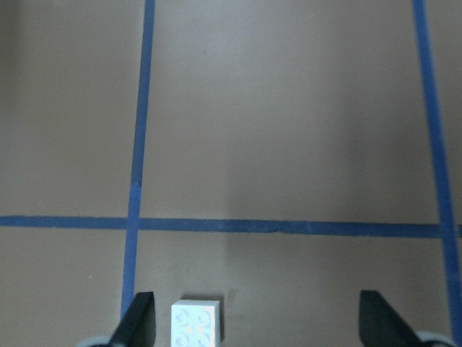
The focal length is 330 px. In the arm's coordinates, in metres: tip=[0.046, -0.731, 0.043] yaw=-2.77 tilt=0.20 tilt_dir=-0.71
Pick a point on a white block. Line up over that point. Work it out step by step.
White block: at (195, 317)
Where the gripper would land: (261, 262)
Gap right in the image ~ -0.047 m
Gap up in the image ~ -0.036 m
Image right, in the arm's axes = (cos(yaw), sin(yaw)) = (cos(-2.77), sin(-2.77)) = (-0.932, -0.363)
Image up, in the arm's axes = (-sin(yaw), cos(yaw)) = (0.363, -0.932)
Move = gap right * image right + gap up * image up = -0.047 * (-0.932, -0.363) + (-0.036) * (0.363, -0.932) = (0.031, 0.051) m
Goal = tip + move = (0.046, -0.731) + (0.031, 0.051) = (0.077, -0.680) m
Length of the move = sqrt(0.031**2 + 0.051**2) = 0.060 m
Lined up before the move (within 0.02 m)? 0.060 >= 0.02, so no
